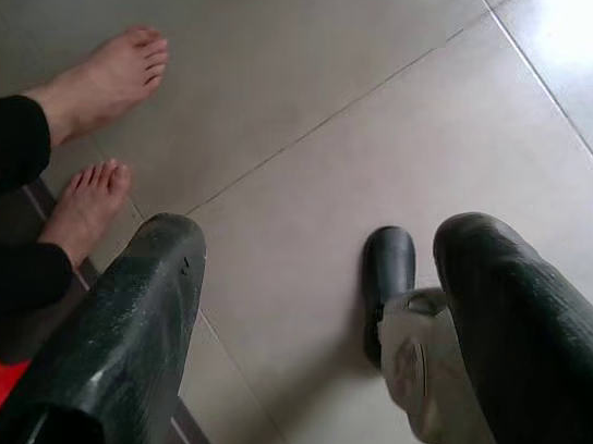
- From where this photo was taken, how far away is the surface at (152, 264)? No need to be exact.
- approx. 0.07 m
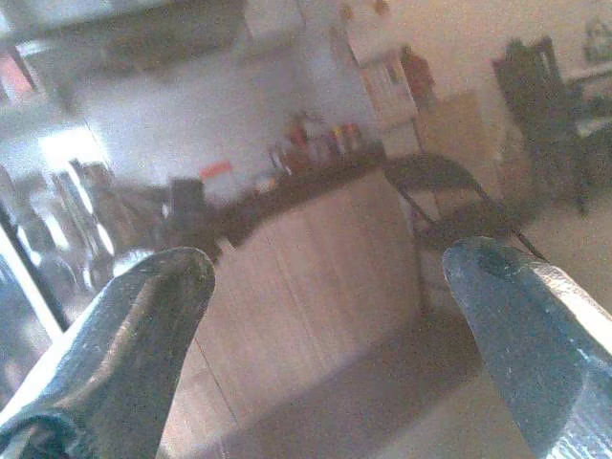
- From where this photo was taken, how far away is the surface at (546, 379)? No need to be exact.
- approx. 0.07 m
